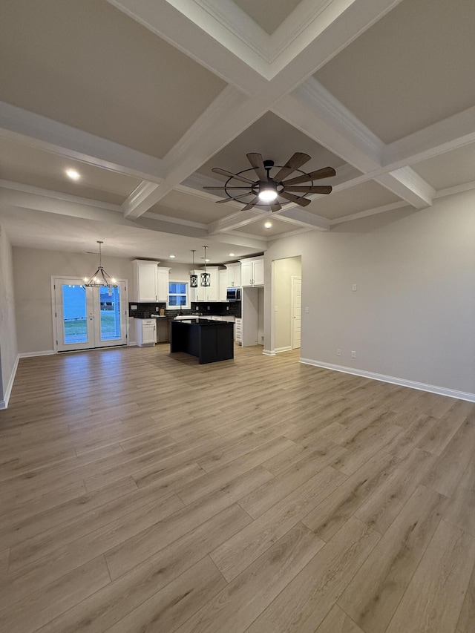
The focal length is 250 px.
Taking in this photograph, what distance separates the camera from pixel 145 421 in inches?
121

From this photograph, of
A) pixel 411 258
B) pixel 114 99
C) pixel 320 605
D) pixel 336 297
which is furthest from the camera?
pixel 336 297

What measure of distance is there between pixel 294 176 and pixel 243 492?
3.39 m

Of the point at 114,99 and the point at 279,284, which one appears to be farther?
the point at 279,284

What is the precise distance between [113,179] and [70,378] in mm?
3572

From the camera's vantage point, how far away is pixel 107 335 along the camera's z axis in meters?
7.70

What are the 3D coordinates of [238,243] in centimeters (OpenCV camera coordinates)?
(3, -171, 592)

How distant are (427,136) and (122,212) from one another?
162 inches

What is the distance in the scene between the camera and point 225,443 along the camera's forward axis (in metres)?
2.57

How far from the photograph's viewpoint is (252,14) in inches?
56.4

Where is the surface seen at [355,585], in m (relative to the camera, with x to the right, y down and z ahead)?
(0.60, 1.37, 1.30)

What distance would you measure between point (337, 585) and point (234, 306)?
806 cm

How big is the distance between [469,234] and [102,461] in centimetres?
523

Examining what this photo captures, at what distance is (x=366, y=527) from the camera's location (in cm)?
164

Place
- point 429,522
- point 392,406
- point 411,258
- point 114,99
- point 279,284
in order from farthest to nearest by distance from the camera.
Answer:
point 279,284 → point 411,258 → point 392,406 → point 114,99 → point 429,522

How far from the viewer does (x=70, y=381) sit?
14.9ft

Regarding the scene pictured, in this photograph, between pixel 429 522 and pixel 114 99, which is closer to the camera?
pixel 429 522

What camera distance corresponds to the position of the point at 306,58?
1.49 metres

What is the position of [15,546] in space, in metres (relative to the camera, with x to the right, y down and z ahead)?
(-1.31, 1.36, 1.51)

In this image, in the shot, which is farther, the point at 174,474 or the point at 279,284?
the point at 279,284

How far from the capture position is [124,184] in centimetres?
340

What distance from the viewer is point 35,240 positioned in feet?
18.3

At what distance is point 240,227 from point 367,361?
3.50 meters
